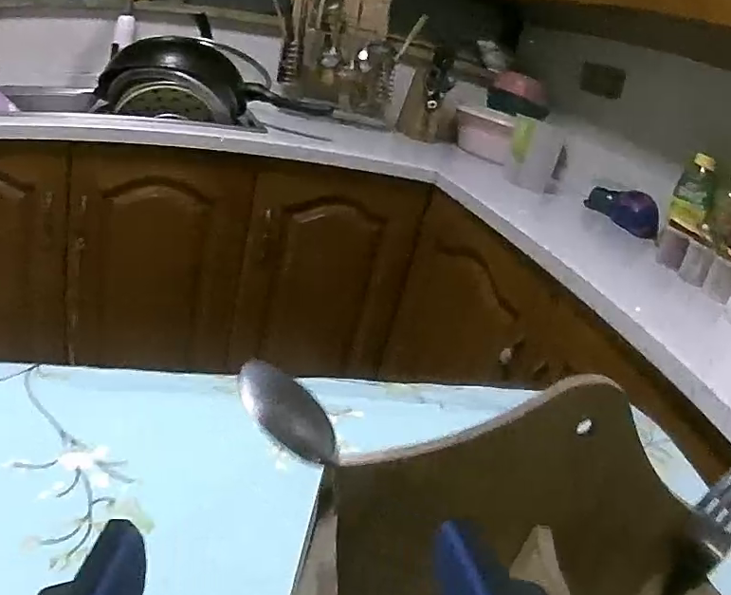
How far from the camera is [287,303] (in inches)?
48.12

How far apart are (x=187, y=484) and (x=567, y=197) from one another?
4.498 ft

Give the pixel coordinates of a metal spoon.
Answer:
[286,414]

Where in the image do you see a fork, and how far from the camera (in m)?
(725, 492), 0.185 m

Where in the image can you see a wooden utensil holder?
(406, 585)

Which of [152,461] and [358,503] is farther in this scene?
[152,461]

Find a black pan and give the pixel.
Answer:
(179, 79)

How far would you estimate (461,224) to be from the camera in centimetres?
114.5

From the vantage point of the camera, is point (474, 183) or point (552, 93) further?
point (552, 93)

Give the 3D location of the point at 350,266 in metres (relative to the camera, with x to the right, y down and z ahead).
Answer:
(-0.031, -0.065, 1.230)

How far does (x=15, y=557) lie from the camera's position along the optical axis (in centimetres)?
23.5

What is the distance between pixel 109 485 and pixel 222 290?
887mm

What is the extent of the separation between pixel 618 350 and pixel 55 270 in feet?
3.272

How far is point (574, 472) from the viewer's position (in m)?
0.166

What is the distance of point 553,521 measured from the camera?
17.1 centimetres

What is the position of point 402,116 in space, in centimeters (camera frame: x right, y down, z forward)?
(11.2, -50.4, 160.3)

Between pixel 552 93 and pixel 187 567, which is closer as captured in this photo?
pixel 187 567

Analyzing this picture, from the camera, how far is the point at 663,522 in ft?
0.593

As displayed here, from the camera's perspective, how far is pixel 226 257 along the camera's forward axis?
1138 millimetres

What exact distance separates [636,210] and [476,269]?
522 mm

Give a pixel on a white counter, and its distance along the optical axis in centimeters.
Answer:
(613,261), 103.8 centimeters

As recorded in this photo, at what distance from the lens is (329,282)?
1233mm
